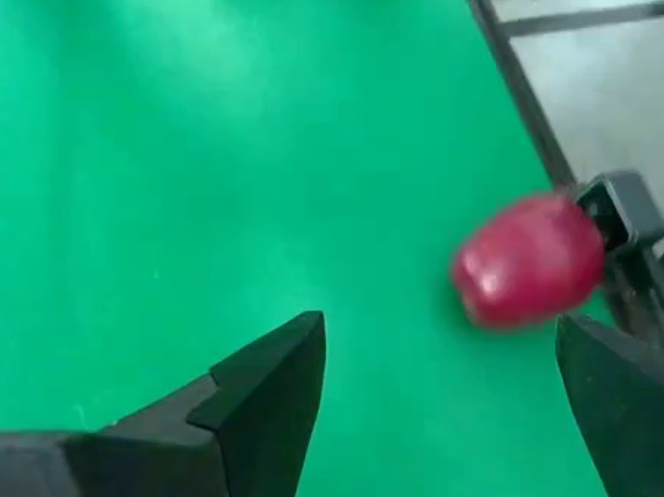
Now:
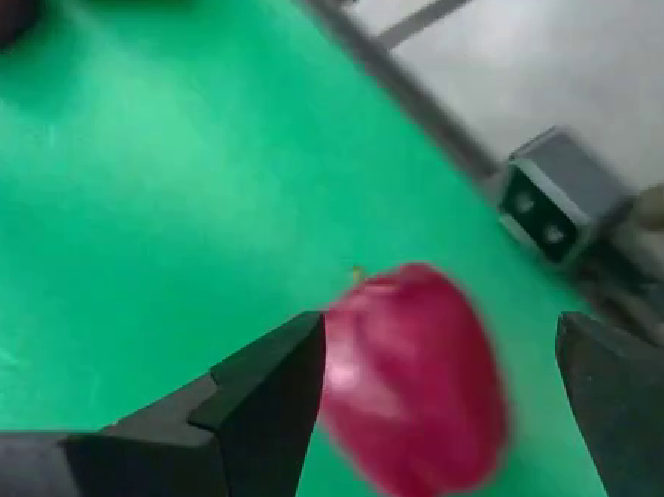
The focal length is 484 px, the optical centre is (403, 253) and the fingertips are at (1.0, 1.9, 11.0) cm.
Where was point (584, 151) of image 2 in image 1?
[646, 188]
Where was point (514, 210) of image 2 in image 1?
[585, 211]
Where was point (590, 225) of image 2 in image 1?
[637, 237]
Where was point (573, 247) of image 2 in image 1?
[617, 248]
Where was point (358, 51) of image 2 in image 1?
[488, 32]
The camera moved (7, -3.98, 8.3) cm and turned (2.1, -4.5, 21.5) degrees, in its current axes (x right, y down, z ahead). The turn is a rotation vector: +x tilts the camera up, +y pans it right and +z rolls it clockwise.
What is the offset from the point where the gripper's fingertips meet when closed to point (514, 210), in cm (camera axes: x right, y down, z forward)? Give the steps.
Same point in image 1: (585, 211)
Lens distortion: small
Corrected for the turn = (585, 211) rotated by (-2.1, 4.5, -21.5) degrees = (602, 155)
Parallax in x = 602 - 514 = 88 px
Pixels from centre = 602 - 403 = 199 px
Depth = (focal length · move right - pixels from centre · move ahead) / parallax = (484 · 7 - 199 · 8.3) / 88 = (3388 - 1651.7) / 88 = 1736.3 / 88 = 19.7 cm
Right of the camera = (x - centre x) · depth / focal length = (514 - 403) · 19.7 / 484 = 4.5 cm
Down from the camera = (y - centre y) · depth / focal length = (210 - 253) · 19.7 / 484 = -1.8 cm
Offset = (right, down, depth) - fingertips = (4.5, -1.8, 19.7) - (1.0, 1.9, 11.0) = (3.5, -3.7, 8.7) cm
If I closed now, would that point be between the fingertips? no
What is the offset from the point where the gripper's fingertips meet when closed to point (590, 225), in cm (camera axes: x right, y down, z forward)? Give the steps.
Same point in image 1: (637, 237)
Lens distortion: small
Corrected for the turn = (637, 237) rotated by (-2.1, 4.5, -21.5) degrees = (664, 159)
Parallax in x = 664 - 590 = 74 px
Pixels from centre = 664 - 403 = 261 px
Depth = (focal length · move right - pixels from centre · move ahead) / parallax = (484 · 7 - 261 · 8.3) / 74 = (3388 - 2166.3) / 74 = 1221.7 / 74 = 16.5 cm
Right of the camera = (x - centre x) · depth / focal length = (590 - 403) · 16.5 / 484 = 6.4 cm
Down from the camera = (y - centre y) · depth / focal length = (225 - 253) · 16.5 / 484 = -1.0 cm
Offset = (right, down, depth) - fingertips = (6.4, -1.0, 16.5) - (1.0, 1.9, 11.0) = (5.4, -2.9, 5.5) cm
If I closed now, would that point be between the fingertips? no
